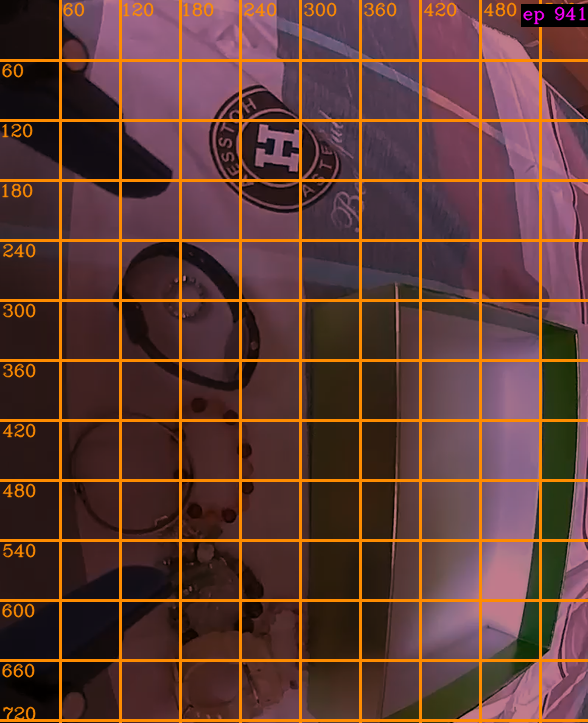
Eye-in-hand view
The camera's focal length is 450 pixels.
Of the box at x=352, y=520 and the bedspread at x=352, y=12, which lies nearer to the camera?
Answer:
box
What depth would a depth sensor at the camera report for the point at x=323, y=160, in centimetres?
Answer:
26.1
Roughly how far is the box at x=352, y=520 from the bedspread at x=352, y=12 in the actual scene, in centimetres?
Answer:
39.3
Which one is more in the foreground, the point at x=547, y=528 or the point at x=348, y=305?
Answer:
point at x=348, y=305
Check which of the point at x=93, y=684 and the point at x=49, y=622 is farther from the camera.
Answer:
point at x=93, y=684
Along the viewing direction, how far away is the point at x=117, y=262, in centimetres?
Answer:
20.6
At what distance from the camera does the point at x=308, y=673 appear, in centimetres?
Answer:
24.4
